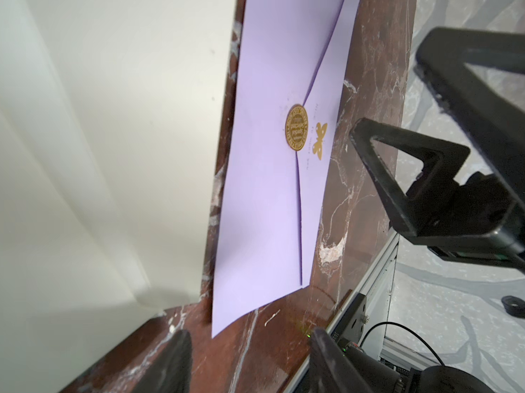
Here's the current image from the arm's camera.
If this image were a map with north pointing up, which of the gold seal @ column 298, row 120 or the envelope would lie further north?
the envelope
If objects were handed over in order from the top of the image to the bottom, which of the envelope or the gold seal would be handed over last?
the gold seal
